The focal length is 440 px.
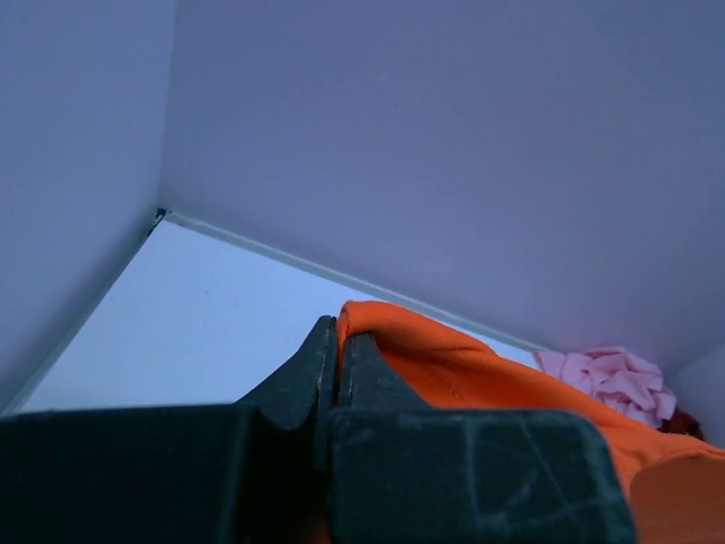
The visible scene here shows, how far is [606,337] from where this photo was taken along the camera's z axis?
0.958 meters

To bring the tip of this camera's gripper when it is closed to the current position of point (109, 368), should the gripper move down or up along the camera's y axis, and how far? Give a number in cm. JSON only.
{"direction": "down", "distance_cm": 10.5}

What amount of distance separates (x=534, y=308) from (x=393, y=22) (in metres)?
0.612

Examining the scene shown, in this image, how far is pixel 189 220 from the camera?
843 mm

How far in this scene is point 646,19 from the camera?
0.564 m

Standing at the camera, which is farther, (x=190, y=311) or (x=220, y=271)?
(x=220, y=271)

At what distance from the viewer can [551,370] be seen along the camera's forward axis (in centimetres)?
93.3

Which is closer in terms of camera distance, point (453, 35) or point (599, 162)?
point (453, 35)

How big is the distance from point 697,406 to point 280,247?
0.946 meters

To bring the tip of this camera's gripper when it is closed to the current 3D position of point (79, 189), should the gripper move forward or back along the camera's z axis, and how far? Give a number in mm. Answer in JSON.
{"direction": "forward", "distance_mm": 395}

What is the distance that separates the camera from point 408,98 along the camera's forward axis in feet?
2.179

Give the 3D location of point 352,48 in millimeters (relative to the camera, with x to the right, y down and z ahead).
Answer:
(-18, -326, 625)

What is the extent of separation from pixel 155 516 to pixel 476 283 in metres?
0.896

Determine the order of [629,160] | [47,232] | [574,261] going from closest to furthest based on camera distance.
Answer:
[47,232], [629,160], [574,261]

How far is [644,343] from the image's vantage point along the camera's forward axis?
3.159ft

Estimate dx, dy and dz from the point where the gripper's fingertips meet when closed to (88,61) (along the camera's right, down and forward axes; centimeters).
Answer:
(-28.7, -24.6, 31.5)

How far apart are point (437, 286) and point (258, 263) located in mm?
357

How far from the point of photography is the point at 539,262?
0.844 metres

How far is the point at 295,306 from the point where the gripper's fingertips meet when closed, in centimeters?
65.2

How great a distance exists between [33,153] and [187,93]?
31.3 cm

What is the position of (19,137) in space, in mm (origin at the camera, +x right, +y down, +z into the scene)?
(-319, -130, 405)

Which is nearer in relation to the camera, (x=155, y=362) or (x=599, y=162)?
(x=155, y=362)

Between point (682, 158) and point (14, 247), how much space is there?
35.51 inches

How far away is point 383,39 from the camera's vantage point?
0.613 meters

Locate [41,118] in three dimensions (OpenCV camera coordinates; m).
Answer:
(-0.314, -0.155, 0.425)

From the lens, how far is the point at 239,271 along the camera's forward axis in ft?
2.614

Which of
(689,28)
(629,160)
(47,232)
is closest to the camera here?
(47,232)
